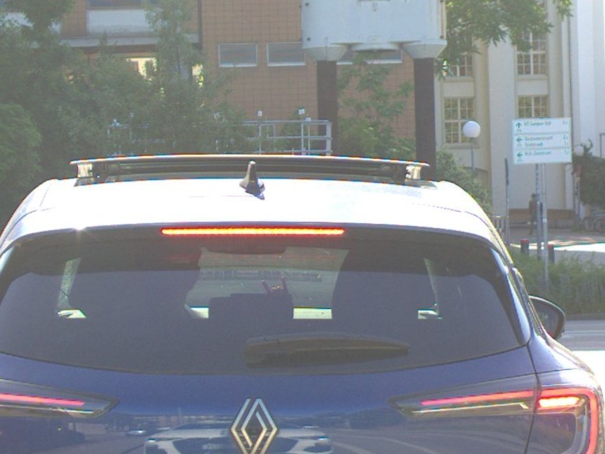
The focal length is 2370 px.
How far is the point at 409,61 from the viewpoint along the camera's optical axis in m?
67.0

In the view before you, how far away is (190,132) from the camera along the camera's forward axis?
41007mm

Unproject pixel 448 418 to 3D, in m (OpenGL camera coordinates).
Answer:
(0.30, -0.39, -4.89)

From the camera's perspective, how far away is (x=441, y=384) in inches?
197

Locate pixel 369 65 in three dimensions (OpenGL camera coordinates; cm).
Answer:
(191, 454, -6720)

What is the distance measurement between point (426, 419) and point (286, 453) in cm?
32

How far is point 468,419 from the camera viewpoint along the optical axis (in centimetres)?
495

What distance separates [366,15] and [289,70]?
2177 cm

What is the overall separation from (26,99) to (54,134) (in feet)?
25.0

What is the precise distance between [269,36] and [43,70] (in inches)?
640

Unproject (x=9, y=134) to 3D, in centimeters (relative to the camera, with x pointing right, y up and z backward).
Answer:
(-662, 207, -5353)

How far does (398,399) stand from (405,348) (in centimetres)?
16

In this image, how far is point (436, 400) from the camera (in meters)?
4.95

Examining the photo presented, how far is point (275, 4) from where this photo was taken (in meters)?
79.5

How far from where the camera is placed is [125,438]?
4859 millimetres

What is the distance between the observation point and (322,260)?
5.22 meters

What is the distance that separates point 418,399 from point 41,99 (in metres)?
57.1

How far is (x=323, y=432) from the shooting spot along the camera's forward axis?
482cm
